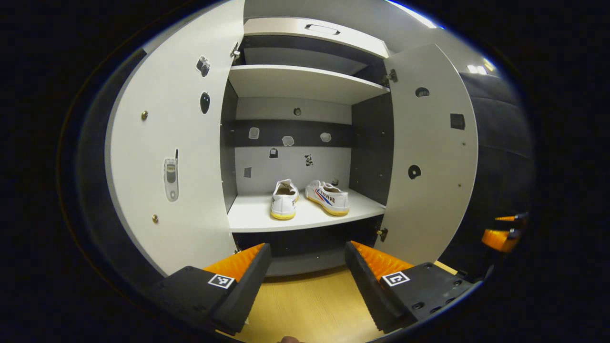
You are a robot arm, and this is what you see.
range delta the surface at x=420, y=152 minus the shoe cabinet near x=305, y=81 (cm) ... -11
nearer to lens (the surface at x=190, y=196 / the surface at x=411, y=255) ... surface at x=190, y=196
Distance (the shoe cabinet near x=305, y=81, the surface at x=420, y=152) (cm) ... 41
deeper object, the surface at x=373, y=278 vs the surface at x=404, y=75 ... surface at x=404, y=75
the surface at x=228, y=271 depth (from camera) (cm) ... 8
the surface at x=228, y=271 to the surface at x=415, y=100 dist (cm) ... 51
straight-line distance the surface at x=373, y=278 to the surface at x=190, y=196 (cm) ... 22
